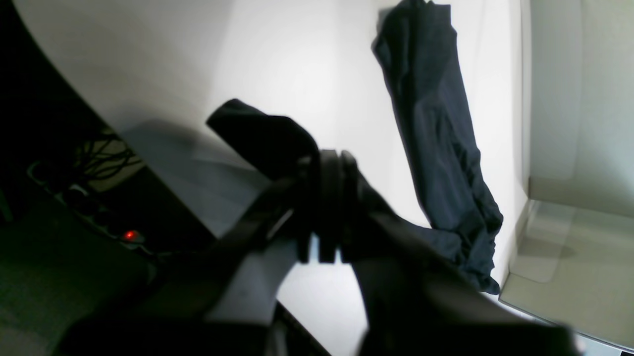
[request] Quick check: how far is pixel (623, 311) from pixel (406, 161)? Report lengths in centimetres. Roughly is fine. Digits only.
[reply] 81
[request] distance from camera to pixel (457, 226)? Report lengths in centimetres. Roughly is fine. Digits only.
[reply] 48
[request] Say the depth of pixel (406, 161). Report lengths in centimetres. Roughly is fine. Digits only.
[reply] 37
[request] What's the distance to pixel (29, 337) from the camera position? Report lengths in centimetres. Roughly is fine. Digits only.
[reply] 67
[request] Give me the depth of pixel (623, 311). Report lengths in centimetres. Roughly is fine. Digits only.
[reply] 67
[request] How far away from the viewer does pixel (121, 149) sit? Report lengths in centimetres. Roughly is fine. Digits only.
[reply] 17
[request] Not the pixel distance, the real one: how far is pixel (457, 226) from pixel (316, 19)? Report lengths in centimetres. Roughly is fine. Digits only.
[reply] 41
